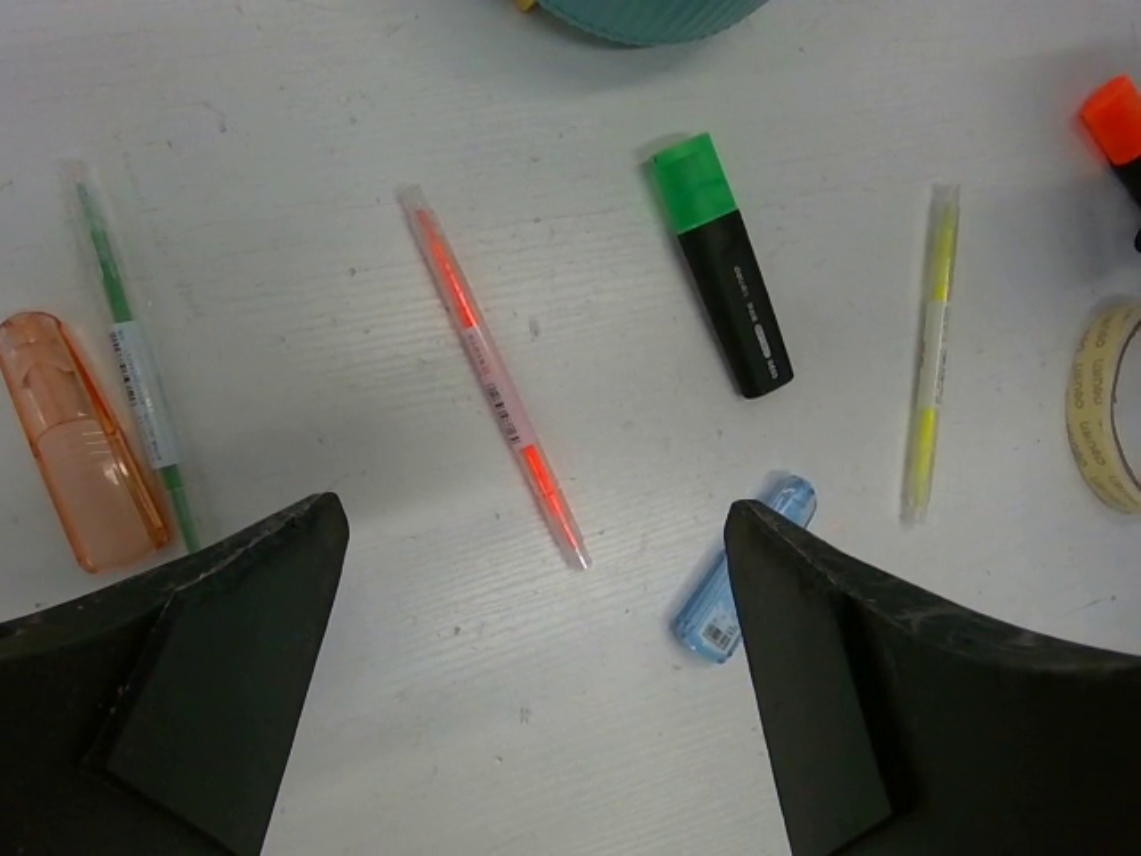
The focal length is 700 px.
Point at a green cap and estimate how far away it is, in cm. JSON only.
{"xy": [690, 179], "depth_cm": 26.9}
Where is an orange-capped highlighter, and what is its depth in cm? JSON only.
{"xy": [104, 503], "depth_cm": 22.1}
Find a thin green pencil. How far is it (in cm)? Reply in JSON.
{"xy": [136, 364], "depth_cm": 22.8}
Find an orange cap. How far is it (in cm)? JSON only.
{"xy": [1111, 115], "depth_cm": 32.9}
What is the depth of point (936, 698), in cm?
6.7
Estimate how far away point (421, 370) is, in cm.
25.8
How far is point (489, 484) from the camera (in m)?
0.267
